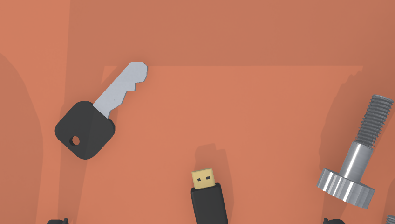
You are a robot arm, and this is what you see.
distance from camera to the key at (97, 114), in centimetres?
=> The range from the camera to the key at (97, 114) is 14 cm.
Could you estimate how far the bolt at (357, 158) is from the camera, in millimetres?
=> The camera sees the bolt at (357, 158) at a depth of 130 mm.
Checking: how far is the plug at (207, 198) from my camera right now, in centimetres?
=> The range from the camera to the plug at (207, 198) is 14 cm.
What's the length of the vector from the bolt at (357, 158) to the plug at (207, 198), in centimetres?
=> distance from the bolt at (357, 158) to the plug at (207, 198) is roughly 6 cm
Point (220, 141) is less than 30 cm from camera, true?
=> yes
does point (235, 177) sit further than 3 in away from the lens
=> yes
